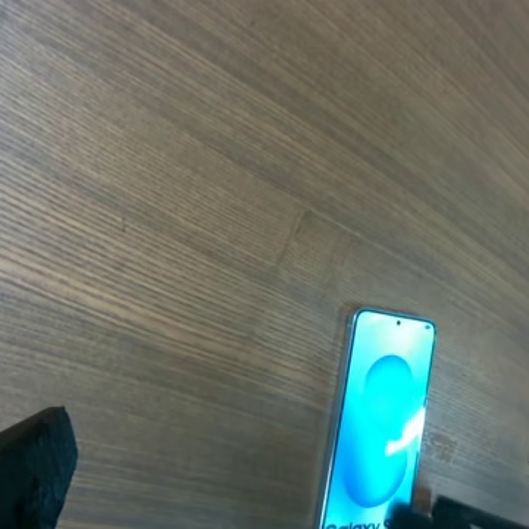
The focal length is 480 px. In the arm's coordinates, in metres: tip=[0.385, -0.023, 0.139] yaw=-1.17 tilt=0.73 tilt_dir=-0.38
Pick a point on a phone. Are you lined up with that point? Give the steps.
Phone: pixel (372, 469)
Going straight down, the gripper lands at: (135, 344)
Error right in the picture ≈ 0.141 m
Error up in the picture ≈ -0.085 m
Picture right, in the arm's axes = (cos(yaw), sin(yaw)) = (cos(-1.17), sin(-1.17)) = (0.390, -0.921)
Picture up, in the arm's axes = (-sin(yaw), cos(yaw)) = (0.921, 0.390)
Move = error right × picture right + error up × picture up = 0.141 × (0.390, -0.921) + (-0.085) × (0.921, 0.390) = (-0.023, -0.163) m
Target = tip + move = (0.385, -0.023) + (-0.023, -0.163) = (0.362, -0.186) m
Distance to move = √((-0.023)² + (-0.163)²) = 0.165 m
Lined up (within 0.02 m)? 0.165 ≥ 0.02, so no
